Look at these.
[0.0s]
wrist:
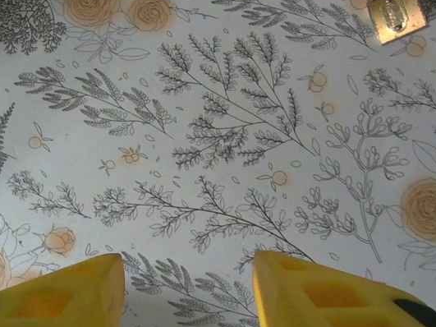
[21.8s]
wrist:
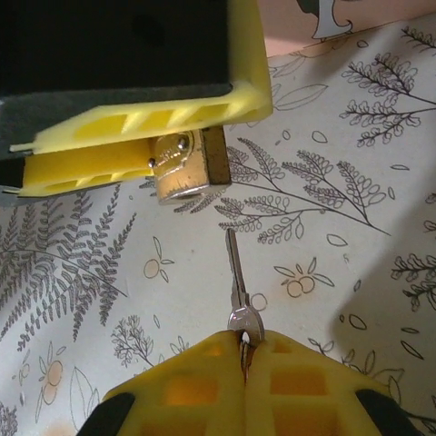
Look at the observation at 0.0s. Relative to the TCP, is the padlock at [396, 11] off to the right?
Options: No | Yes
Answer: Yes
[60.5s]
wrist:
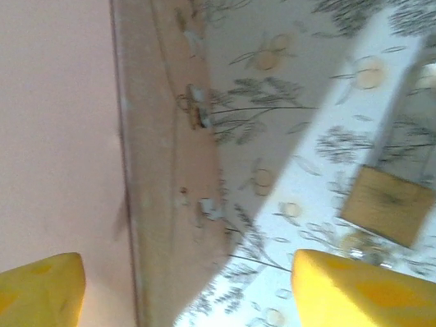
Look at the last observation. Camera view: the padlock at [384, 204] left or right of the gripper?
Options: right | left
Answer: right
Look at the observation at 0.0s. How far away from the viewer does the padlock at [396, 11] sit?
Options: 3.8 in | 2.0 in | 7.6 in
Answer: 7.6 in
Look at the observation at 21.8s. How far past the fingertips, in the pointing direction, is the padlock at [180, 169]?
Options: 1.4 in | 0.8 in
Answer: 0.8 in
